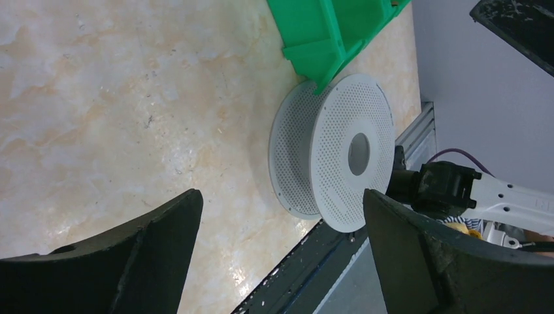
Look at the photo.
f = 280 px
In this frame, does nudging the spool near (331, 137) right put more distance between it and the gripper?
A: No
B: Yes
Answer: B
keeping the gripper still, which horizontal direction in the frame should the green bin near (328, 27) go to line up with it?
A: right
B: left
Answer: B
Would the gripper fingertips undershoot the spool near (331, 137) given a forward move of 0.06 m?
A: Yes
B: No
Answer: A
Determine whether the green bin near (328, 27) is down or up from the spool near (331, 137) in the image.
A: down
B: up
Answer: B
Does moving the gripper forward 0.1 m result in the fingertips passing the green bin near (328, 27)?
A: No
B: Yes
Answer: A
